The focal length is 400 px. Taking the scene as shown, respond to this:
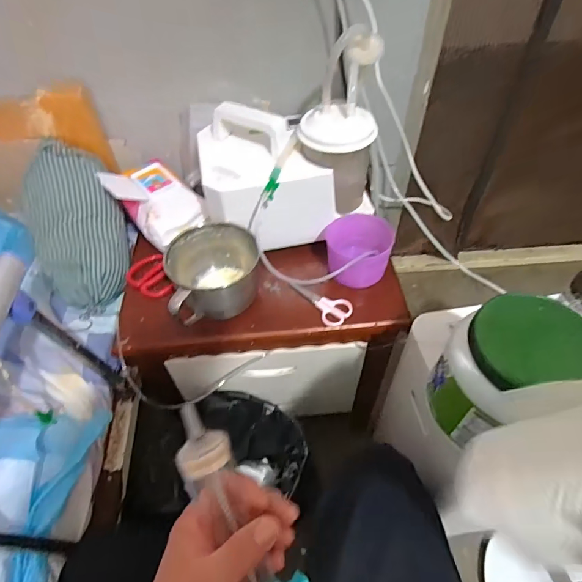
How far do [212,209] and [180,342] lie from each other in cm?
21.8

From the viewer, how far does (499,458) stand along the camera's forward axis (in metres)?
0.275

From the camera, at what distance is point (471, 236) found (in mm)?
1261

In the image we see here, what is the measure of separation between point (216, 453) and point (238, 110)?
0.526m

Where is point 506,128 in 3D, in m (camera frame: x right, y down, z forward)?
(0.523, -0.395, 0.963)

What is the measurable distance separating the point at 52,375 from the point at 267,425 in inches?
14.76

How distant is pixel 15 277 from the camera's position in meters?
0.490

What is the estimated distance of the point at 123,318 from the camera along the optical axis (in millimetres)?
634

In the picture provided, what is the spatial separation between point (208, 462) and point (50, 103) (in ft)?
2.286

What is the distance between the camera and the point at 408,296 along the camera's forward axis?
4.049 ft

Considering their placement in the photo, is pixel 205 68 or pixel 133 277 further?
pixel 205 68

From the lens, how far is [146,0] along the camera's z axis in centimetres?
67.3

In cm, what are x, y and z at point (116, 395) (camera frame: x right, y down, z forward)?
(-31.0, 18.6, 70.5)

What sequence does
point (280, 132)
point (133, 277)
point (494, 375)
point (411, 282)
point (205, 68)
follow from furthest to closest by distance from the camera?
point (411, 282)
point (205, 68)
point (133, 277)
point (280, 132)
point (494, 375)

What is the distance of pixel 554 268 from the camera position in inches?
42.76

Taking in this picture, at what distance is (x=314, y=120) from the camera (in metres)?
0.606

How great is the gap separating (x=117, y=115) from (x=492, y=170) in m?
0.909

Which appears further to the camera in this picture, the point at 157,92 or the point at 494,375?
the point at 157,92

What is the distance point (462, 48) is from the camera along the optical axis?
881 mm

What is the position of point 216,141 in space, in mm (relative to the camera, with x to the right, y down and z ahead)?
(-126, -251, 666)

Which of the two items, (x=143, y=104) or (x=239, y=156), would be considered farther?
(x=143, y=104)

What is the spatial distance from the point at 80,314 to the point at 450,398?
642 millimetres

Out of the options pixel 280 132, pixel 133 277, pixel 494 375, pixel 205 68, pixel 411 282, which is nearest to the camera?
pixel 494 375
